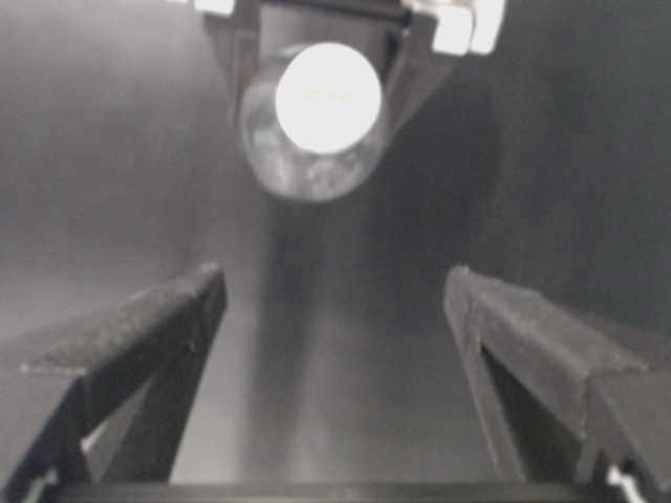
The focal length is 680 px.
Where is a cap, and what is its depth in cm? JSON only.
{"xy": [327, 96], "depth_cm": 22.4}
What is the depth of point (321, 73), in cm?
22.1
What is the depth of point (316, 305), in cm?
37.5
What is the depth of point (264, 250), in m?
0.37
